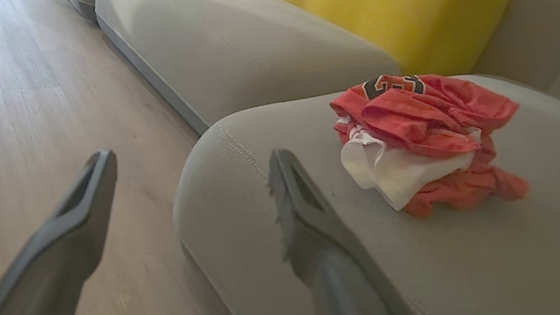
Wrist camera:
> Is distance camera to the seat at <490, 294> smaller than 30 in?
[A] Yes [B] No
A
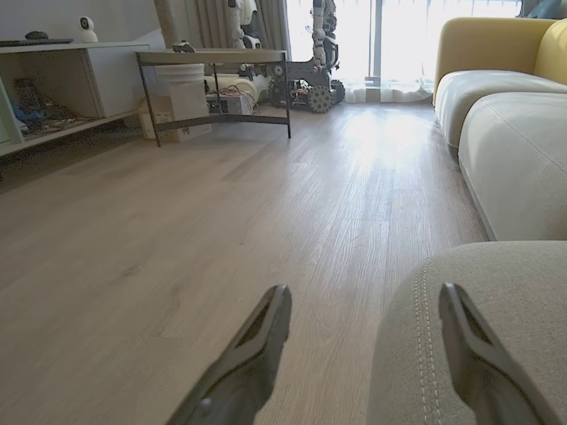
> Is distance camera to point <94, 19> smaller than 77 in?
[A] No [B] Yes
A
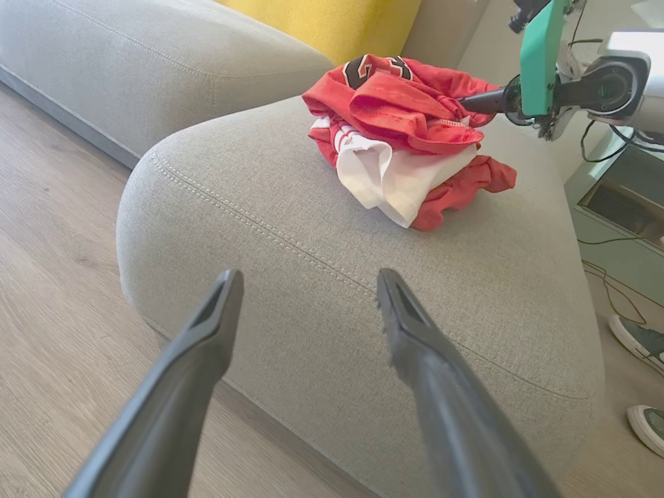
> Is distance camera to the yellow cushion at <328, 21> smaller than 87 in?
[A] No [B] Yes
B
